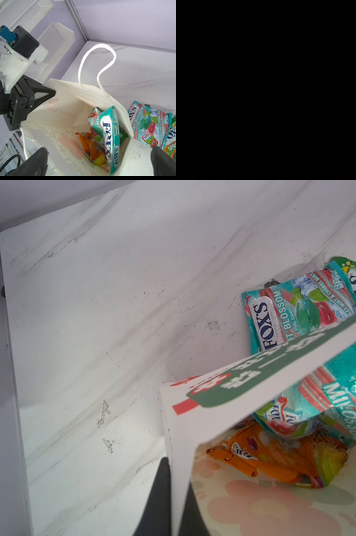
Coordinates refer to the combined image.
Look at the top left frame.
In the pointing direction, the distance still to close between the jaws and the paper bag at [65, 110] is 207 mm.
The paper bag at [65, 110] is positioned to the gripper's left.
